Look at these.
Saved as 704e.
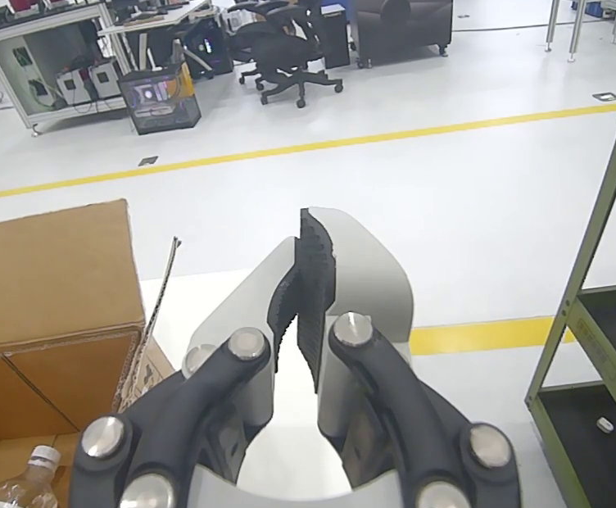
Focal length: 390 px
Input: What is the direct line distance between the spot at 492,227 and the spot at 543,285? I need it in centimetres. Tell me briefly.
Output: approx 33 cm
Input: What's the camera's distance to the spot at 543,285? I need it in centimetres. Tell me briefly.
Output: Approximately 128 cm.
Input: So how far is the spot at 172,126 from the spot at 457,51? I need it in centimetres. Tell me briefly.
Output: Somewhere around 239 cm.
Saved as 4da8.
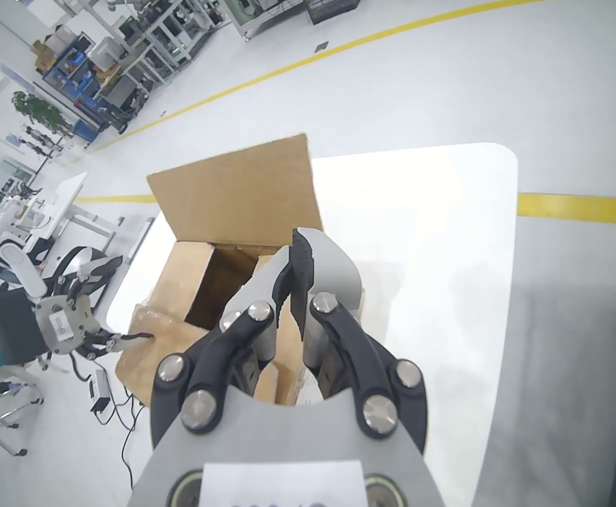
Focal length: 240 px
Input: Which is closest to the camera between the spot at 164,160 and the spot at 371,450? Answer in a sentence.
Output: The spot at 371,450 is closer to the camera.
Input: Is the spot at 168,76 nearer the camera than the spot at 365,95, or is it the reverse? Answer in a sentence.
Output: The closer one is the spot at 365,95.
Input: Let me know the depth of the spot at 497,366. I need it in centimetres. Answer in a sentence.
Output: It's 28 cm away.
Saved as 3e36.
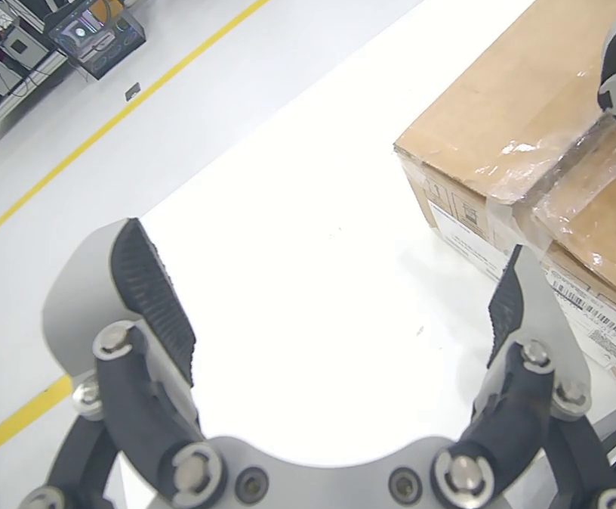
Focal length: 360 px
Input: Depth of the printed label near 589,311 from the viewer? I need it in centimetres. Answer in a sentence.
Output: I'd say 23 cm.
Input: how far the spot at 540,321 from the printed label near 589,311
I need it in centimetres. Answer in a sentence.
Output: It comes to 19 cm.
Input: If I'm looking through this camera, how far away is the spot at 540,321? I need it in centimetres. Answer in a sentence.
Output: The depth is 9 cm.
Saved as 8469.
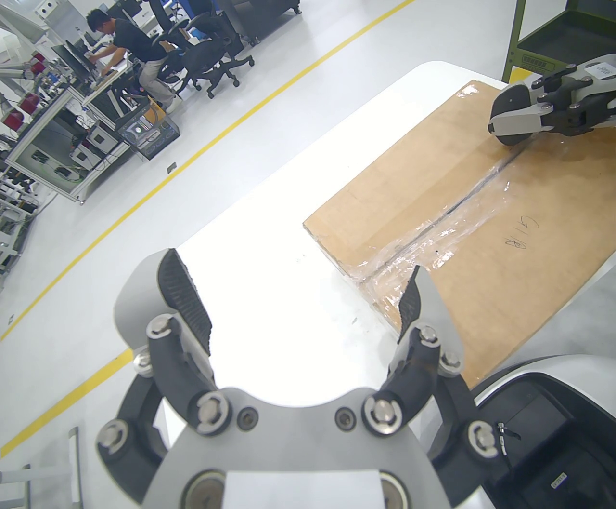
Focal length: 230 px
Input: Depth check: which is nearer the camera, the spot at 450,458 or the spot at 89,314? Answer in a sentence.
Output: That would be the spot at 450,458.
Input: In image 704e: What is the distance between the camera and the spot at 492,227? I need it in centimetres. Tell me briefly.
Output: Approximately 153 cm.
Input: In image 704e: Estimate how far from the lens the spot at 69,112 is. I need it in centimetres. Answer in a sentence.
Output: It's about 320 cm away.
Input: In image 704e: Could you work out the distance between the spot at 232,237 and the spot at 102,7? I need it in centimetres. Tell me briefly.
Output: approx 229 cm
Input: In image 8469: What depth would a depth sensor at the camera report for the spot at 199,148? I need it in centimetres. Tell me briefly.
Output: Around 216 cm.
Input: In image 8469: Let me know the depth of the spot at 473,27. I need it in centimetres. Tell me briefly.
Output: Close to 144 cm.
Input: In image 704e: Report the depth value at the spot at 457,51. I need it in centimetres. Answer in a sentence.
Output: That's 317 cm.
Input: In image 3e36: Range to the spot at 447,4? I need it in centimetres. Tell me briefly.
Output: Roughly 53 cm from the viewpoint.
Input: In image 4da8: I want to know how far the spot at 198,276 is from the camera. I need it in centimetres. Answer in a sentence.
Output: It's 35 cm away.
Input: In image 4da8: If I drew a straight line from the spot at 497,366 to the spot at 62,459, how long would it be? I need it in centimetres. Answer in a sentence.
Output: I get 259 cm.
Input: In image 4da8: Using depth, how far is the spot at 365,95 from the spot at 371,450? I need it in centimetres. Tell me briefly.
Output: Close to 183 cm.
